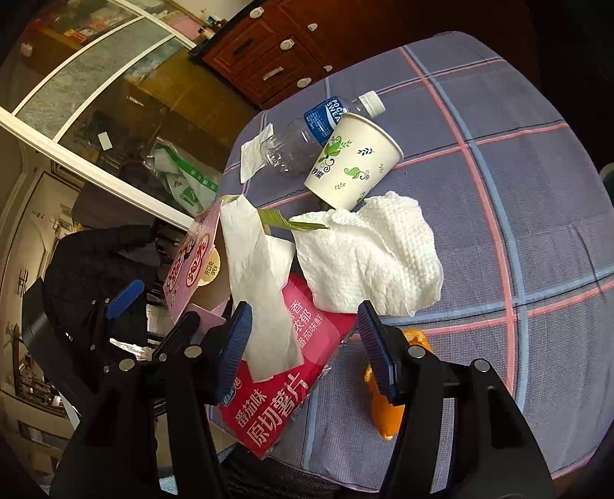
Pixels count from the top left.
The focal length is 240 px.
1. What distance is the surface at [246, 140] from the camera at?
49.2 cm
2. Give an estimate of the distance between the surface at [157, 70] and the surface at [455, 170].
121.8 cm
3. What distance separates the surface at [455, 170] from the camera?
18.2 cm
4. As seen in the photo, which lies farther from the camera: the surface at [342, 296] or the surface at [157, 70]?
the surface at [157, 70]
